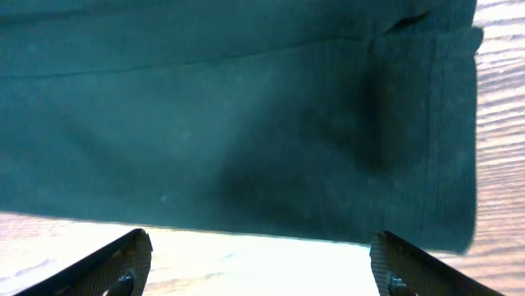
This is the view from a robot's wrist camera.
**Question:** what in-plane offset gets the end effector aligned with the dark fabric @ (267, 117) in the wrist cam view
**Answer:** right 0.3 centimeters; up 2.5 centimeters

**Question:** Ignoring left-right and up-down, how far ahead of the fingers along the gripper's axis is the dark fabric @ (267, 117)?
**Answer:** 6.6 centimeters

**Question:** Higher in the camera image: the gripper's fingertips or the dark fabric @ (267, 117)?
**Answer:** the dark fabric @ (267, 117)

